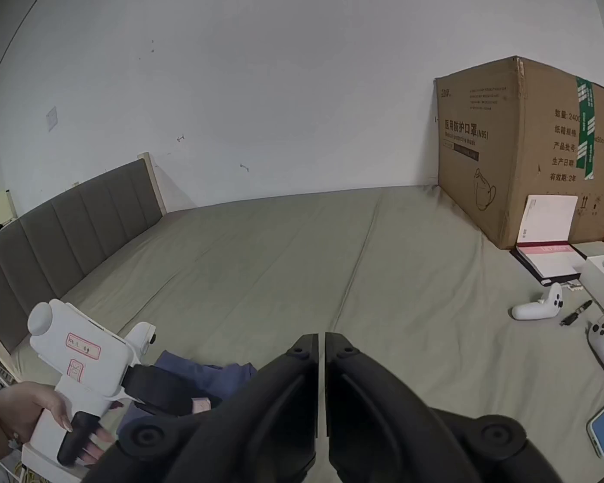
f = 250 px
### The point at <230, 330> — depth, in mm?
446 millimeters.

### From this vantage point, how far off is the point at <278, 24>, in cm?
79.6 centimeters.

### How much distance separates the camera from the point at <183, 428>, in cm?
5.2 centimeters.

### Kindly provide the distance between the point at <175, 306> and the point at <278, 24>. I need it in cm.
115.1 centimeters.

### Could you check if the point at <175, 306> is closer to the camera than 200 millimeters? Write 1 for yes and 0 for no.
0

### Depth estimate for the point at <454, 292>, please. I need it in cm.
42.7 centimeters.

